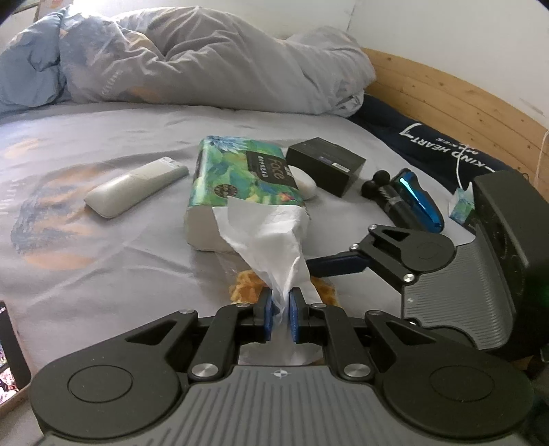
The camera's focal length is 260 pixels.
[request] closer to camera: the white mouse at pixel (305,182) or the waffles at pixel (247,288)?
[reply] waffles
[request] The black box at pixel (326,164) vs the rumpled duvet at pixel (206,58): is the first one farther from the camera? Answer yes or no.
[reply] No
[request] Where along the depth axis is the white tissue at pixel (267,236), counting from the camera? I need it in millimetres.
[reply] 161
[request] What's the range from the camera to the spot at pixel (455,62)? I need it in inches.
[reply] 29.9
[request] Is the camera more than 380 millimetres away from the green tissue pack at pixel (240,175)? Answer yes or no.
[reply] No
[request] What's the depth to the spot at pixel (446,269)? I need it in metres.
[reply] 0.142
